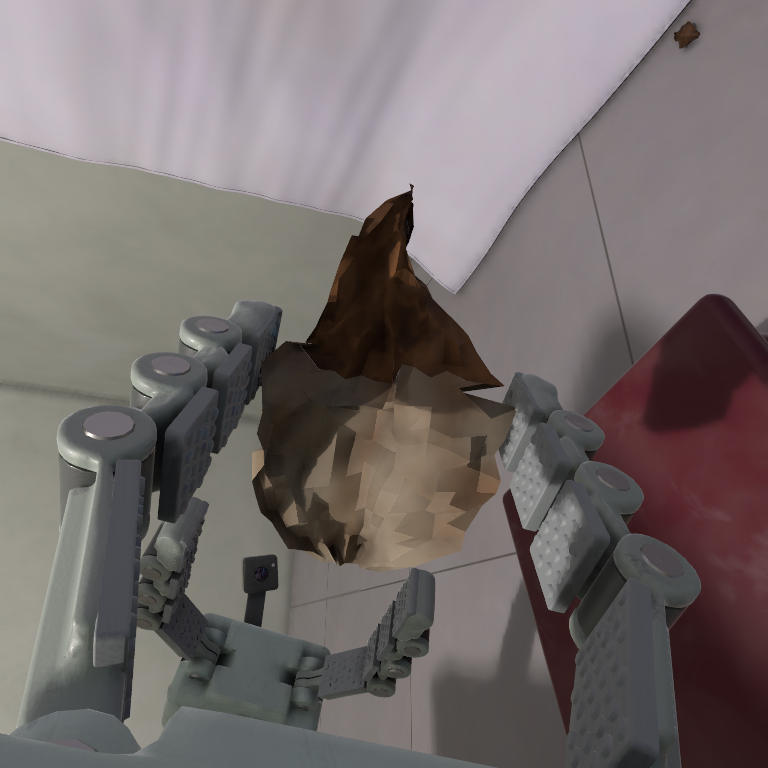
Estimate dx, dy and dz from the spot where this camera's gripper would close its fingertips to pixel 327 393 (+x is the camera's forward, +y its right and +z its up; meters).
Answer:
(0.011, -0.019, 0.000)

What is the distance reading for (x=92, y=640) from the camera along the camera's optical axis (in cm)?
5.9

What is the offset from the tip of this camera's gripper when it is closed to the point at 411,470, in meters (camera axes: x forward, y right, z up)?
(0.006, 0.006, -0.023)

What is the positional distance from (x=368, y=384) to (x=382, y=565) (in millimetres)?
60

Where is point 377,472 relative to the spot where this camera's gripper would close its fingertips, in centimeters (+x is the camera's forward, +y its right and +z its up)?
(1.3, -0.4, -2.5)

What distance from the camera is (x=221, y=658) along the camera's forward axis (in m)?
0.296

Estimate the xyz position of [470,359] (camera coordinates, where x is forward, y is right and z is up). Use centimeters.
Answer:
(15.8, 2.7, 0.8)

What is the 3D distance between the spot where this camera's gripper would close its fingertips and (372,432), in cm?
2.2

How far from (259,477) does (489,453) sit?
2.75 inches

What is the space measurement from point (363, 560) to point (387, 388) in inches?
2.43

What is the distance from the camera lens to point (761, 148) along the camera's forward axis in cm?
44.4

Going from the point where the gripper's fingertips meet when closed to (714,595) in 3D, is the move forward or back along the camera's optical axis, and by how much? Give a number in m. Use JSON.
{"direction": "forward", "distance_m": 0.086}

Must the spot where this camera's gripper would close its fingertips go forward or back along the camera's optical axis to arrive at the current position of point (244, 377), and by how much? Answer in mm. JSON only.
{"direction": "back", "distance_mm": 24}

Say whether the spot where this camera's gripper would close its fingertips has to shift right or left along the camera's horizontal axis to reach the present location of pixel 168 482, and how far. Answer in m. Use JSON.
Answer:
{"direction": "left", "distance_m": 0.042}

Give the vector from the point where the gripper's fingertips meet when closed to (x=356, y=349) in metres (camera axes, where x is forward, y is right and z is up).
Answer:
(0.013, -0.010, 0.014)

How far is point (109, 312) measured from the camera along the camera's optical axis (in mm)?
1469

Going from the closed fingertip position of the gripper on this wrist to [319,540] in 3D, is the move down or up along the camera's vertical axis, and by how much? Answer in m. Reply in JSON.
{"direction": "down", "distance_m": 0.049}

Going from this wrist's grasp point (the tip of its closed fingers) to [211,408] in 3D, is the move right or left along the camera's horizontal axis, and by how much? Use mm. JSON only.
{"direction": "left", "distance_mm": 37}

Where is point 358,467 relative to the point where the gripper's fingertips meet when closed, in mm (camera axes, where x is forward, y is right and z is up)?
(15, -10, -24)

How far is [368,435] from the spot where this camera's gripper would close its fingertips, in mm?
23
